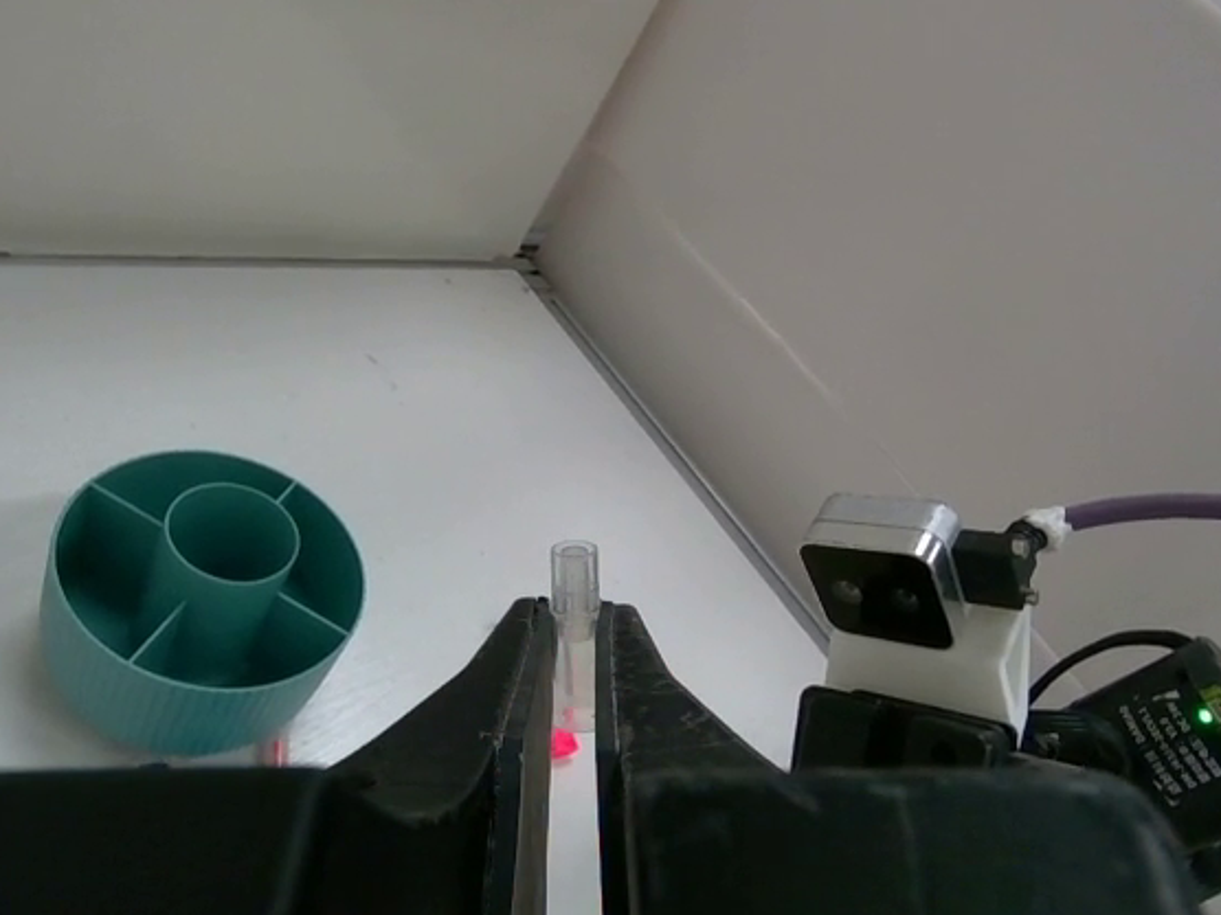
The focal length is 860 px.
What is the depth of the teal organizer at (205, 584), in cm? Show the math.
True size ≈ 14.4 cm
Opposite edges: (49, 555), (339, 652)
Size in pixels = √((339 − 49)² + (652 − 555)²) = 306 px
Distance = focal length × true size / size in pixels = 860 × 14.4 / 306 = 40.5 cm
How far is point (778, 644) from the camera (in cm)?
78.8
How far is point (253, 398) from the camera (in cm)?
63.6
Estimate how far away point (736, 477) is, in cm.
92.3
